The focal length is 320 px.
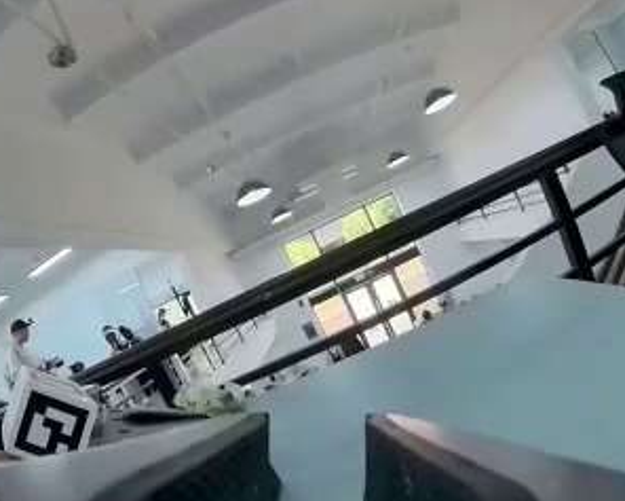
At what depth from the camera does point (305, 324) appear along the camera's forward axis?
299.75 inches

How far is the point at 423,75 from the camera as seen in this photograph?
19.731ft

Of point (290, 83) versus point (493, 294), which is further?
point (290, 83)

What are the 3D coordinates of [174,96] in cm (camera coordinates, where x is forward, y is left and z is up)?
(395.9, 190.3, 212.9)

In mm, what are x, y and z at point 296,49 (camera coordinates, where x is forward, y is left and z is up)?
(4165, 228, 2893)

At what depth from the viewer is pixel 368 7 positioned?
380.5 cm

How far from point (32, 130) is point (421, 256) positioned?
8.125m

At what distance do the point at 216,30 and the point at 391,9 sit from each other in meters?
2.633

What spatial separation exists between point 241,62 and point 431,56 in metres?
3.821

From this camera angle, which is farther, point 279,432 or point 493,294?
point 493,294

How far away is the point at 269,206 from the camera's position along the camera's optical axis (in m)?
7.509

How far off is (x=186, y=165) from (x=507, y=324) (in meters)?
6.081

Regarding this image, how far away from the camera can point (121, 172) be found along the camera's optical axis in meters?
4.398

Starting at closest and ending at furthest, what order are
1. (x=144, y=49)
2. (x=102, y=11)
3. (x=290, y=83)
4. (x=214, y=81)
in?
(x=102, y=11), (x=144, y=49), (x=214, y=81), (x=290, y=83)

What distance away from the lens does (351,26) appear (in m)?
4.114

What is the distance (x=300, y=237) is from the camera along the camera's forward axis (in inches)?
295.65

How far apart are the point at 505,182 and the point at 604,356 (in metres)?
0.699

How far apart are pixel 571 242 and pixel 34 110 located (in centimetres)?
452.6

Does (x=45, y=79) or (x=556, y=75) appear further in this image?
(x=556, y=75)

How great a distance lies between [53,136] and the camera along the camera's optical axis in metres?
3.096

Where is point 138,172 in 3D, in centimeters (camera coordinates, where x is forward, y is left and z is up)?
(484.8, 289.0, 130.3)

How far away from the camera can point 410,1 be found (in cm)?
393.1

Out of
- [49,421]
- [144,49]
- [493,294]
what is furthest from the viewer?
[144,49]
